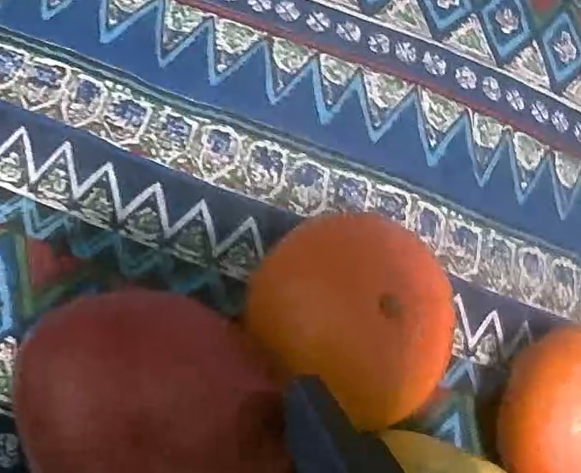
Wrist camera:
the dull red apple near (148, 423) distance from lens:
4.3 inches
